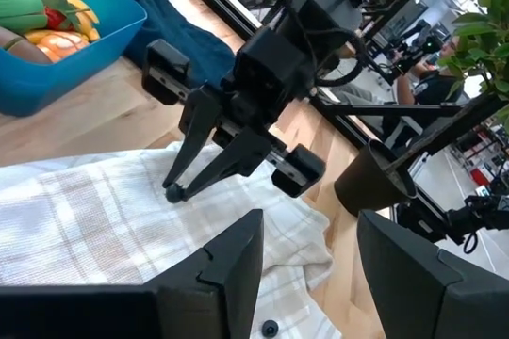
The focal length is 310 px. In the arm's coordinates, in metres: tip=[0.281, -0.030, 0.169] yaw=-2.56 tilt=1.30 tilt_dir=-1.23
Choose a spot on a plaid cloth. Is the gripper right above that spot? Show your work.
Plaid cloth: pixel (84, 225)
Spot straight below the gripper: below the image
Gap right in the image: about -0.066 m
Gap up in the image: about 0.066 m
Image right, in the arm's axes = (cos(yaw), sin(yaw)) = (cos(-2.56), sin(-2.56)) = (-0.836, -0.549)
Image up, in the arm's axes = (-sin(yaw), cos(yaw)) = (0.549, -0.836)
Move = gap right * image right + gap up * image up = -0.066 * (-0.836, -0.549) + 0.066 * (0.549, -0.836) = (0.091, -0.019) m
Target = tip + move = (0.281, -0.030) + (0.091, -0.019) = (0.372, -0.049) m
Length of the move = sqrt(0.091^2 + (-0.019)^2) = 0.093 m
Lined up (within 0.02 m)? 0.093 >= 0.02, so no
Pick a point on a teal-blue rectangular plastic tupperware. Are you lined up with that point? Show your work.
Teal-blue rectangular plastic tupperware: pixel (25, 85)
Spot straight below the gripper: below the image
Gap right in the image: about -0.150 m
Gap up in the image: about 0.140 m
Image right, in the arm's axes = (cos(yaw), sin(yaw)) = (cos(-2.56), sin(-2.56)) = (-0.836, -0.549)
Image up, in the arm's axes = (-sin(yaw), cos(yaw)) = (0.549, -0.836)
Move = gap right * image right + gap up * image up = -0.150 * (-0.836, -0.549) + 0.140 * (0.549, -0.836) = (0.202, -0.035) m
Target = tip + move = (0.281, -0.030) + (0.202, -0.035) = (0.483, -0.065) m
Length of the move = sqrt(0.202^2 + (-0.035)^2) = 0.205 m
Lined up (within 0.02 m)? 0.205 >= 0.02, so no
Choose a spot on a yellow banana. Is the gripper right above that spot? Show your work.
Yellow banana: pixel (94, 20)
Spot straight below the gripper: below the image
Gap right in the image: about -0.173 m
Gap up in the image: about 0.304 m
Image right, in the arm's axes = (cos(yaw), sin(yaw)) = (cos(-2.56), sin(-2.56)) = (-0.836, -0.549)
Image up, in the arm's axes = (-sin(yaw), cos(yaw)) = (0.549, -0.836)
Move = gap right * image right + gap up * image up = -0.173 * (-0.836, -0.549) + 0.304 * (0.549, -0.836) = (0.312, -0.159) m
Target = tip + move = (0.281, -0.030) + (0.312, -0.159) = (0.593, -0.189) m
Length of the move = sqrt(0.312^2 + (-0.159)^2) = 0.350 m
Lined up (within 0.02 m)? 0.350 >= 0.02, so no
